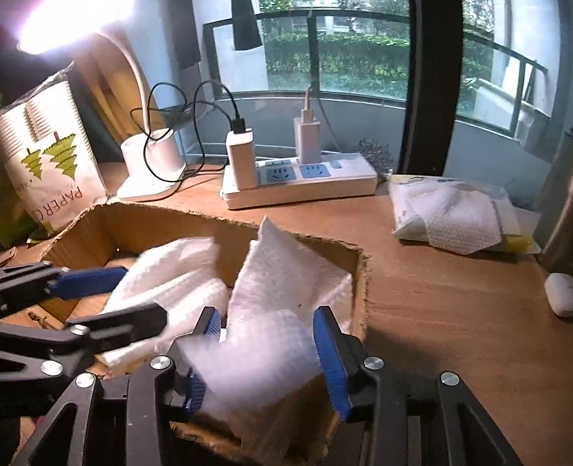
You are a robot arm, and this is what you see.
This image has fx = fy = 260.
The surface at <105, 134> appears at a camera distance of 0.389 metres.
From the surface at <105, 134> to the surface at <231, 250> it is 0.411 metres.
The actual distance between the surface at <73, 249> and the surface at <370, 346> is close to 0.281 metres.
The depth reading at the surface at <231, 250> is 0.191 metres.
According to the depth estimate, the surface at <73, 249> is 0.198 metres from the camera.
